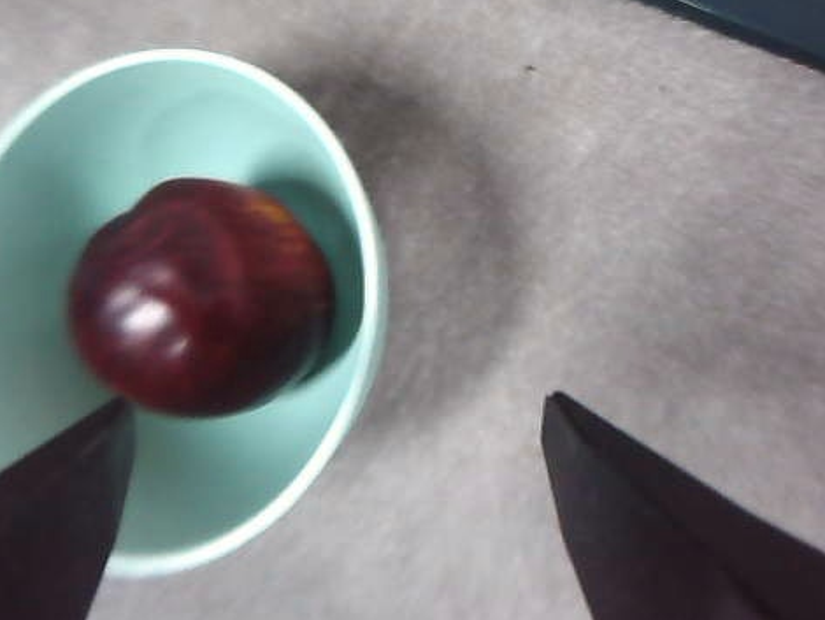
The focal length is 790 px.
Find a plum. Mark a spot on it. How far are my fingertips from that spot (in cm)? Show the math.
Where the fingertips would meet: pixel (341, 421), depth: about 12.3 cm
Plum: pixel (202, 299), depth: about 17.1 cm
Ahead = object depth - fingertip depth = 17.1 - 12.3 = 4.8 cm
Right of the fingertips: about -3.0 cm
Down from the fingertips: about -1.5 cm
Straight-line distance = sqrt(ahead^2 + right^2 + down^2) = sqrt(4.8^2 + (-3.0)^2 + (-1.5)^2) = 5.9 cm
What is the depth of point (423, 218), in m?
0.221
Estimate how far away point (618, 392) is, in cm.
19.7
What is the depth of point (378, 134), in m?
0.230
